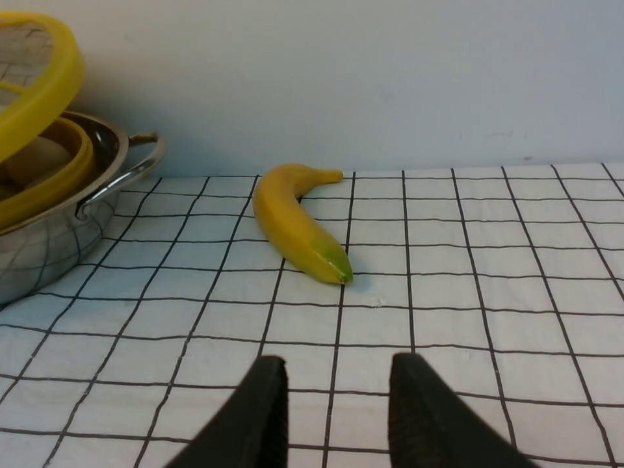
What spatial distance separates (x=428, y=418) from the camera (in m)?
0.088

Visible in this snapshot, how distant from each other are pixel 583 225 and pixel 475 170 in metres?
0.129

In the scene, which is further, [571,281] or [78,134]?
[78,134]

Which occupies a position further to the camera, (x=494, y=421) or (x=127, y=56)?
(x=127, y=56)

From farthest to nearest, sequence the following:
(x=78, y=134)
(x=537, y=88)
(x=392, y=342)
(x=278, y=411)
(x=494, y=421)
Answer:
(x=537, y=88) > (x=78, y=134) > (x=392, y=342) > (x=494, y=421) > (x=278, y=411)

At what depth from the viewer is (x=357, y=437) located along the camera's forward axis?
314 millimetres

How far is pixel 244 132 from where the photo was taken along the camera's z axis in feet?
1.899

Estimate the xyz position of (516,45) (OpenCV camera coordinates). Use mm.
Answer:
(177, -163, 515)

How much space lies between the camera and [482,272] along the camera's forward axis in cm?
43.4

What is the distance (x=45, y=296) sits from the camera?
44.2 centimetres

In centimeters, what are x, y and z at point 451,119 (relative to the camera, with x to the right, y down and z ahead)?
(13.2, -10.8, 55.9)

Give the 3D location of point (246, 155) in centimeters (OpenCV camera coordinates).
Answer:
(-6.6, -7.9, 59.4)

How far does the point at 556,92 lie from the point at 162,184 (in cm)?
38.5

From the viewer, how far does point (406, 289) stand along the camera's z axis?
1.388ft

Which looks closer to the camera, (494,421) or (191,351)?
(494,421)

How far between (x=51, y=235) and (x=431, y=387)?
391 millimetres

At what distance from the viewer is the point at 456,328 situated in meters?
0.384

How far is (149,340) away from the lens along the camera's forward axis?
39.4 cm

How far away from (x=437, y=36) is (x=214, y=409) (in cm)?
36.3

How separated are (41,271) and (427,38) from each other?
368 mm

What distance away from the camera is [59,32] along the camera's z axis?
44.5cm

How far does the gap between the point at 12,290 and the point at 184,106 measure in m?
0.233

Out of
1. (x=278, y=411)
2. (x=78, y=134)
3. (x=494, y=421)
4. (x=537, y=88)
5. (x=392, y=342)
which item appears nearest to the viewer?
(x=278, y=411)
